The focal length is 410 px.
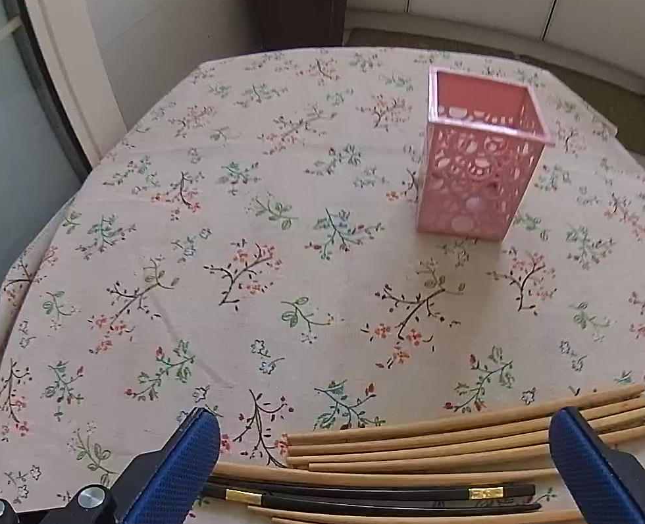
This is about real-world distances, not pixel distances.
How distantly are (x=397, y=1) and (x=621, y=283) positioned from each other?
3.429ft

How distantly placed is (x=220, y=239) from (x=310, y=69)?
9.85 inches

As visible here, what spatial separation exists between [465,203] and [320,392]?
15.6 cm

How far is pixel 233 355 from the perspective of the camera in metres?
0.25

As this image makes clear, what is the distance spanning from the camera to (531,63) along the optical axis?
38.89 inches

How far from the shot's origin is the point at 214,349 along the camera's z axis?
249mm

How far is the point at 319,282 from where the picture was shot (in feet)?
0.90

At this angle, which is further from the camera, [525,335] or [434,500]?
[525,335]

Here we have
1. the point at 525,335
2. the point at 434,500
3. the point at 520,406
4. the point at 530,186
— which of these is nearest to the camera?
the point at 434,500

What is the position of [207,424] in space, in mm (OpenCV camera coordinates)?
(-33, 44, 104)

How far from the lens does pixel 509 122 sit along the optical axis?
0.27 m

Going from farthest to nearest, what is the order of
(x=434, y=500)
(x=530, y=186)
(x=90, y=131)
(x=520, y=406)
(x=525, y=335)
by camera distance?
(x=90, y=131), (x=530, y=186), (x=525, y=335), (x=520, y=406), (x=434, y=500)

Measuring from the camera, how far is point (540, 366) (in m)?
0.23

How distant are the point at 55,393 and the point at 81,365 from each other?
0.03 metres

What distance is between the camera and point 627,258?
0.894ft

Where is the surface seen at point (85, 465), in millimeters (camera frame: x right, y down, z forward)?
(-159, 123, 205)

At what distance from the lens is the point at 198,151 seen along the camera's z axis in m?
0.37

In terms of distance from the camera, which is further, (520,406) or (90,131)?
(90,131)

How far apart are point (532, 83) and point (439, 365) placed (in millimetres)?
379

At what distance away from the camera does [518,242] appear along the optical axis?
28.5 centimetres

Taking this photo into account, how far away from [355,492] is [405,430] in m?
0.04

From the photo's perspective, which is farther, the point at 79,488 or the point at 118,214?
the point at 118,214

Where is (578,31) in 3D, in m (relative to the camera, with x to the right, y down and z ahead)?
(0.697, -0.699, 0.867)
